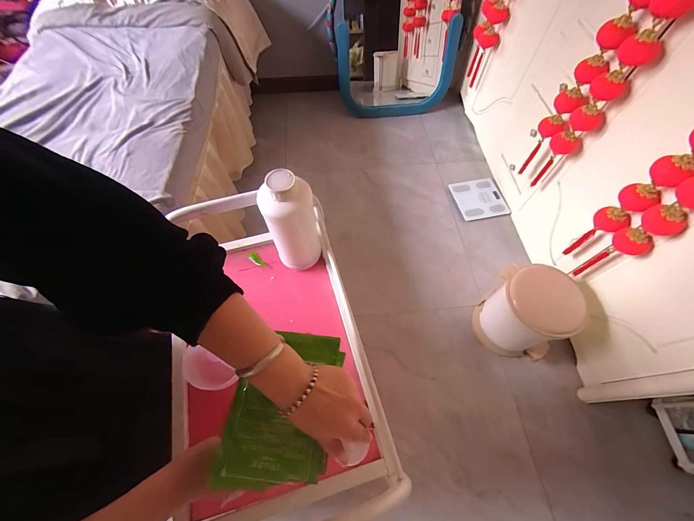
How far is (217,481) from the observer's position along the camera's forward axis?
1.082 ft

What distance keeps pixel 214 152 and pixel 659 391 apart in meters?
1.686

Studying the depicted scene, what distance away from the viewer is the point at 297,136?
1.761 metres

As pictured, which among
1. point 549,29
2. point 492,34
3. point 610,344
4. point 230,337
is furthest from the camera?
point 492,34

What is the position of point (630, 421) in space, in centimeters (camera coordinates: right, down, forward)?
(110.8, 63.0, 114.8)

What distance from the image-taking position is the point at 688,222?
757 mm

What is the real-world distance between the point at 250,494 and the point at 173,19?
157.7 centimetres

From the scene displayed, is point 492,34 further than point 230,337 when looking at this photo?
Yes

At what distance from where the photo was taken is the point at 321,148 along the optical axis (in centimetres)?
172.5

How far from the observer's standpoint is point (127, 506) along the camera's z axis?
0.347 m

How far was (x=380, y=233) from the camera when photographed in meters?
1.590

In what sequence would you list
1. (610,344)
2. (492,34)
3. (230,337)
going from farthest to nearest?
(492,34) > (610,344) > (230,337)

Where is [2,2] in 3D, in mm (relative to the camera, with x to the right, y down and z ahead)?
(-1526, -1145, 1301)

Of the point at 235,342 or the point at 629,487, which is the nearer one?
the point at 235,342

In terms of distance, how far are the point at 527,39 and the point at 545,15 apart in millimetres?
88

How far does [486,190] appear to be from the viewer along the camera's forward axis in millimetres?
1576

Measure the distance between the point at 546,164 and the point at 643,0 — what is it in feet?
1.666

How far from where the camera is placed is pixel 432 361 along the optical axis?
123.3 cm

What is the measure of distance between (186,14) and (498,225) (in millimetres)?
1633

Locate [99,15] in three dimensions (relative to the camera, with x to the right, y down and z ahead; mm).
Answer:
(-1020, -1010, 1209)

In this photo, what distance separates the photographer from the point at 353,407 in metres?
0.333

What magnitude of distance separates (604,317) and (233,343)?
1.231 m

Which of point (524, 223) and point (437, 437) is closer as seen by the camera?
point (437, 437)
